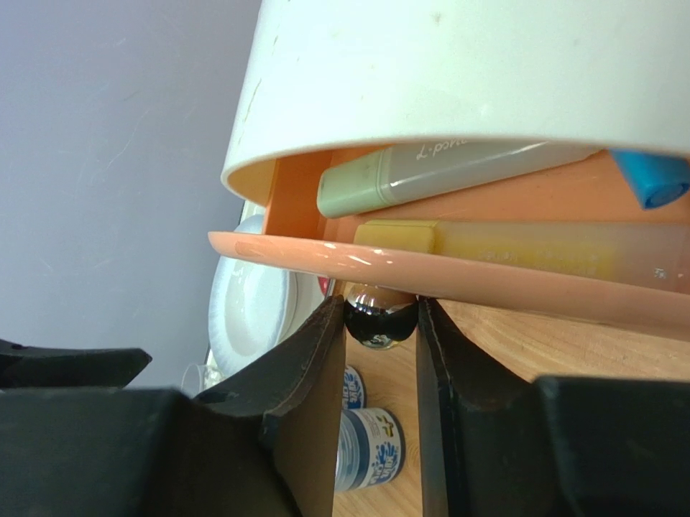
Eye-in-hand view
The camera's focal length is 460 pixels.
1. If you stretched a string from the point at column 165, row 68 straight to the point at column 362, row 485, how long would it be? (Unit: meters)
approximately 0.558 m
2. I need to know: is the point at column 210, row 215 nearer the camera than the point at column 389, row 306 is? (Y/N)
N
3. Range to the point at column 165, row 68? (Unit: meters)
approximately 0.623 m
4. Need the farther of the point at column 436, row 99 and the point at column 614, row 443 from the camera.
the point at column 436, row 99
